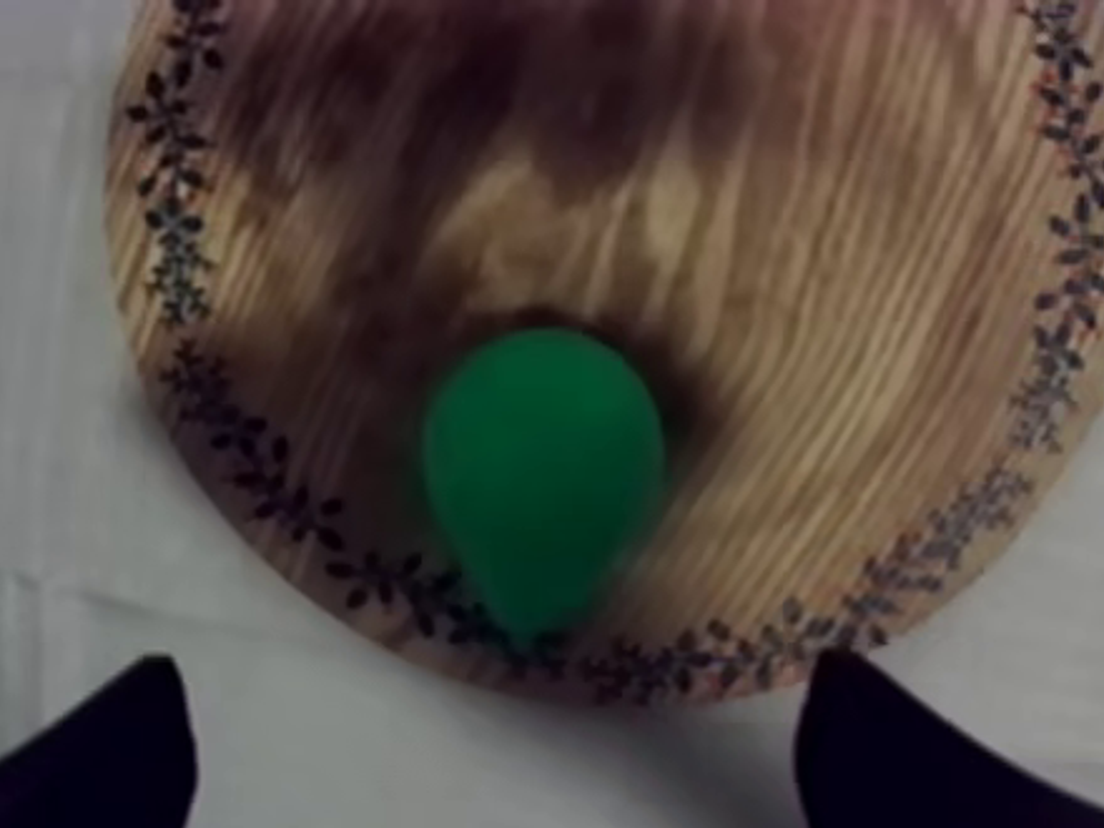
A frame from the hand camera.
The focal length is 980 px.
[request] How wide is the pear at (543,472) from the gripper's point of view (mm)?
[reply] About 62 mm across.
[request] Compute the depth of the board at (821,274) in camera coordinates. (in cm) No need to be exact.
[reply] The depth is 26 cm.
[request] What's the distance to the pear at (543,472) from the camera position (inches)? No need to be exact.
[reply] The pear at (543,472) sits about 9 in away.
